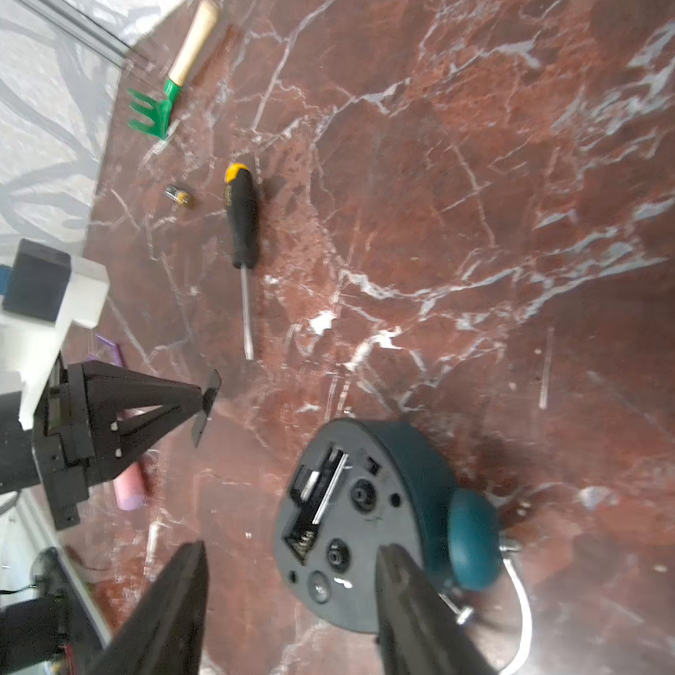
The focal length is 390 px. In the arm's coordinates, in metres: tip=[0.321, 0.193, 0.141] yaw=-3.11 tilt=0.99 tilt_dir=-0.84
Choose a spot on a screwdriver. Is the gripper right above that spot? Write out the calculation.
Screwdriver: pixel (240, 199)
Spot straight below the gripper: (455, 509)
Error right in the image ≈ -0.166 m
Error up in the image ≈ 0.206 m
Image right, in the arm's axes = (cos(yaw), sin(yaw)) = (cos(-3.11), sin(-3.11)) = (-1.000, -0.032)
Image up, in the arm's axes = (-sin(yaw), cos(yaw)) = (0.032, -1.000)
Move = error right · image right + error up · image up = -0.166 · (-1.000, -0.032) + 0.206 · (0.032, -1.000) = (0.173, -0.201) m
Target = tip + move = (0.321, 0.193) + (0.173, -0.201) = (0.494, -0.008) m
Length of the move = √(0.173² + (-0.201)²) = 0.265 m
Lined up (within 0.02 m)? 0.265 ≥ 0.02, so no
